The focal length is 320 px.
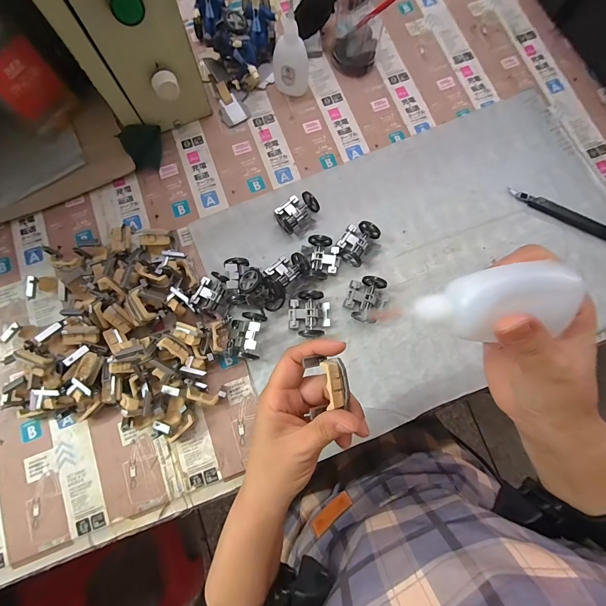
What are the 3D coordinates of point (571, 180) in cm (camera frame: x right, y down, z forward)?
(33.0, -15.0, 38.9)

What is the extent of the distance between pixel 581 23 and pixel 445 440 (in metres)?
0.578

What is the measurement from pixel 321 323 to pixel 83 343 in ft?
0.797

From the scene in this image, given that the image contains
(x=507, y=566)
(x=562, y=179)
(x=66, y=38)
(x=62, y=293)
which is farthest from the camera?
(x=562, y=179)

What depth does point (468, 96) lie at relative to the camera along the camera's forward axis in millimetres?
422

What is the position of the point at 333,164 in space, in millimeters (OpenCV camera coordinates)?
(39, -176, 401)

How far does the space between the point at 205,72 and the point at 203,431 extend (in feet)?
1.442

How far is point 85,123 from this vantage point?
38.0 centimetres

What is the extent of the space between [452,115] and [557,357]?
1.247 feet

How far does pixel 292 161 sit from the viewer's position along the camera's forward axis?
0.400m

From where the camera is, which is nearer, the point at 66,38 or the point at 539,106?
the point at 66,38

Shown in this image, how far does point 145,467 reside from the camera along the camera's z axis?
0.320 m

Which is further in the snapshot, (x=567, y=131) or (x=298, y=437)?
(x=567, y=131)

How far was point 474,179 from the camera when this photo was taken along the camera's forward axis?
39.3cm

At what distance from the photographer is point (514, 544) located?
7.33 inches

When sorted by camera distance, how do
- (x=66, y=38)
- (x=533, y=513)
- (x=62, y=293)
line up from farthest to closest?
(x=62, y=293) > (x=66, y=38) > (x=533, y=513)

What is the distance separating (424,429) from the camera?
45.3cm

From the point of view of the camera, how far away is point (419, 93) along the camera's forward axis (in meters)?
0.420

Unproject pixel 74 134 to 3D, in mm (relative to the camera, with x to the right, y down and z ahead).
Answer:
(-274, -202, 381)

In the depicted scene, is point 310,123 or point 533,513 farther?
point 310,123

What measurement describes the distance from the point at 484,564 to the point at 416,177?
1.229ft

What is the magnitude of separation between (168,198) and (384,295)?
0.285 m

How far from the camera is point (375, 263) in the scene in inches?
14.68
